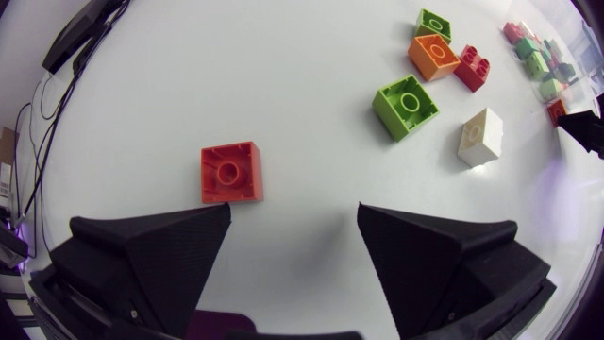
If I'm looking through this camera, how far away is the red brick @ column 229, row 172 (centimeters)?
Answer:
Roughly 12.2 centimeters.
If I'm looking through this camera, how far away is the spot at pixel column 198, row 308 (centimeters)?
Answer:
Roughly 11.1 centimeters.
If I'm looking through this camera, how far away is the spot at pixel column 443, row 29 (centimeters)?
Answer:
Roughly 13.8 centimeters.
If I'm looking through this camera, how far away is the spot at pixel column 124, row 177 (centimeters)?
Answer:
Roughly 14.2 centimeters.
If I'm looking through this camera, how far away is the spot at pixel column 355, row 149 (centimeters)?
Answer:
Roughly 13.2 centimeters.
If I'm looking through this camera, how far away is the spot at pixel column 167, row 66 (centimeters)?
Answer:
Roughly 16.7 centimeters.
